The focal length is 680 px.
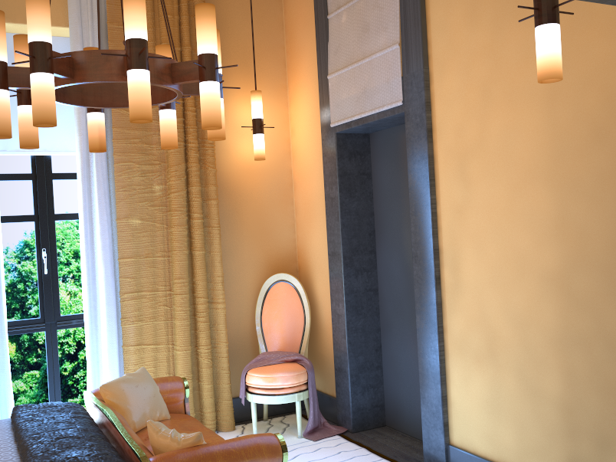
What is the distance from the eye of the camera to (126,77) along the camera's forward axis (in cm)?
281

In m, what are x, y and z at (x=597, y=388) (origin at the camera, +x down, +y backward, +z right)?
(0.69, -2.98, 1.28)

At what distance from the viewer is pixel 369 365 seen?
4.95 meters

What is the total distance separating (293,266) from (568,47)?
10.1 ft

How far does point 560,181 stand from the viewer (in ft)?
10.2

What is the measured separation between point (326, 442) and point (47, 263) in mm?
2369

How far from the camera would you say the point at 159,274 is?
16.2 ft

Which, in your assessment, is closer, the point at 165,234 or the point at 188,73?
the point at 188,73

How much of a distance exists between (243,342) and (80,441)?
7.86ft

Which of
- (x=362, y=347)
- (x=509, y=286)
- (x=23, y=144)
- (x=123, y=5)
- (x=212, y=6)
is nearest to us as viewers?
(x=123, y=5)

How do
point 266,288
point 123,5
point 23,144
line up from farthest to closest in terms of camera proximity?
point 266,288 → point 23,144 → point 123,5

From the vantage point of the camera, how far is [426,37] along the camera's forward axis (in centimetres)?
392

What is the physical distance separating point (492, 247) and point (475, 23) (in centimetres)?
118

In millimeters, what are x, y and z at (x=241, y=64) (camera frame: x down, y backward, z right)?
(-1324, -5414, -527)

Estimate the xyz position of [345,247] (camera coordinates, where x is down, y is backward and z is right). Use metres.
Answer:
(0.12, -4.88, 0.27)

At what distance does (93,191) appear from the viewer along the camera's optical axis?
4.79 metres

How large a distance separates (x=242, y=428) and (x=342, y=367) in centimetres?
91

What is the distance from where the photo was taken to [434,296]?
393cm

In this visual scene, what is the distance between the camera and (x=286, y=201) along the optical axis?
18.3 ft

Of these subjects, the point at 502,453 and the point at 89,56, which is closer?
the point at 89,56

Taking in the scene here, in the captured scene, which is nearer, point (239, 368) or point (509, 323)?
point (509, 323)

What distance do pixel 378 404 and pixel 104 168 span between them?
8.51 ft

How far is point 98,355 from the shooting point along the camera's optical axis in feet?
15.8
